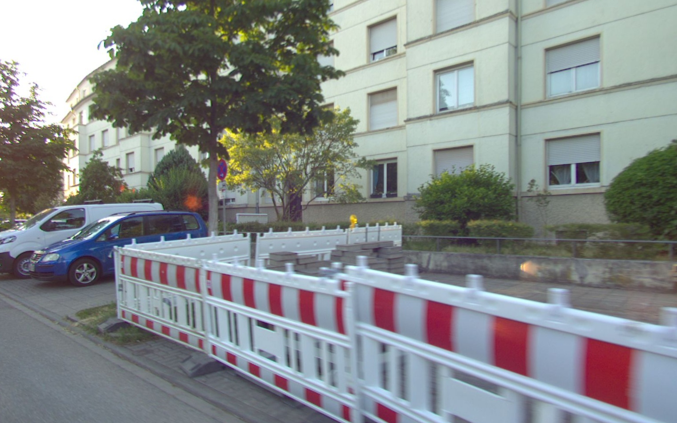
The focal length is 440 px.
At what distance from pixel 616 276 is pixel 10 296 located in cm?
1141

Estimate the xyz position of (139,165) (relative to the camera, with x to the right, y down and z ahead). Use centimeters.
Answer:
(-1582, -352, 3444)

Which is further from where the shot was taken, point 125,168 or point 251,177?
point 125,168

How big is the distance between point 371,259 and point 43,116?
18.8 metres

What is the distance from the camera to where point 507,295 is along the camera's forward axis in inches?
282

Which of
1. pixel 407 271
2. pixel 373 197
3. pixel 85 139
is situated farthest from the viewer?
pixel 85 139

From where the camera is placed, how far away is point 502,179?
14173 mm

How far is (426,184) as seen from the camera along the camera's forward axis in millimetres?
17360

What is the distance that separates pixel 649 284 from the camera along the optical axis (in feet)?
24.8

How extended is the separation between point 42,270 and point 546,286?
10192 mm

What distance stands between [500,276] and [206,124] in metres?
6.43

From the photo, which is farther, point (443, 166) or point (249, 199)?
point (249, 199)

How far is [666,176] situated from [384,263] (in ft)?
20.4

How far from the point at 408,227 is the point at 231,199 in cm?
1766

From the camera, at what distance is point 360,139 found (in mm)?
20449

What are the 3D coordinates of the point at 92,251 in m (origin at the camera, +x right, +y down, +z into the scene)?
(-5.57, 0.89, 9.71)

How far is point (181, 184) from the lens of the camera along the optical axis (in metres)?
21.6

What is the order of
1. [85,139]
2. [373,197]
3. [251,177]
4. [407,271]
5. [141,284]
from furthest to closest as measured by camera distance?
[85,139] → [373,197] → [251,177] → [141,284] → [407,271]

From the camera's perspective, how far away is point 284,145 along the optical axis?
1474 centimetres

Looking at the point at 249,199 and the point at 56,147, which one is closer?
the point at 56,147

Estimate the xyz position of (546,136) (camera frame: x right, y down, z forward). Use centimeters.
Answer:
(695, -245, 1527)

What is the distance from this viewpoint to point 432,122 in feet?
56.5

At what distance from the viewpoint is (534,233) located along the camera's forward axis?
8982mm
